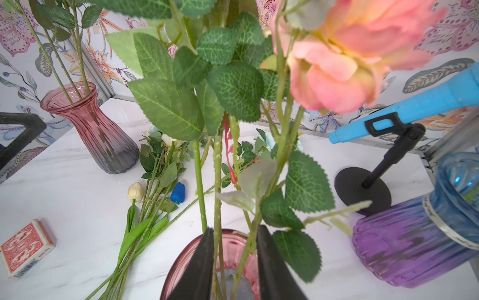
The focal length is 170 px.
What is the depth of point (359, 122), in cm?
31.3
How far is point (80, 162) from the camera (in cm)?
51.6
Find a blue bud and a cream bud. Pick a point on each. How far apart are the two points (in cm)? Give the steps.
Blue bud: at (178, 192), depth ~ 39.8 cm
Cream bud: at (135, 191), depth ~ 41.0 cm
Difference across the image ~ 11.0 cm
Depth difference = 41.0 - 39.8 = 1.2 cm
Total distance = sqrt(difference across the image**2 + depth difference**2) = sqrt(11.0**2 + 1.2**2) = 11.1 cm
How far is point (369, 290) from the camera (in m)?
0.289
